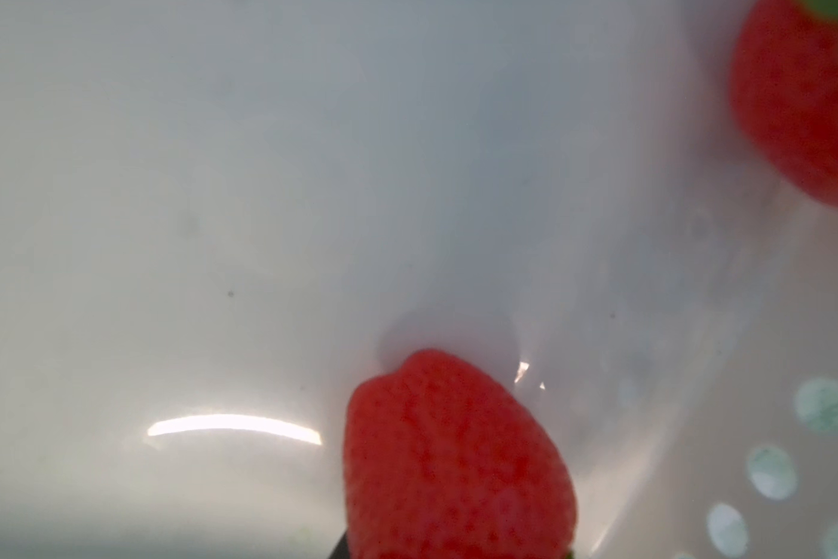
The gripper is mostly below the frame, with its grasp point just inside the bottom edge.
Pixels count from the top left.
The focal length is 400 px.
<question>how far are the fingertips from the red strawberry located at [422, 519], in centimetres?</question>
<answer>About 4.0 cm straight-line.</answer>
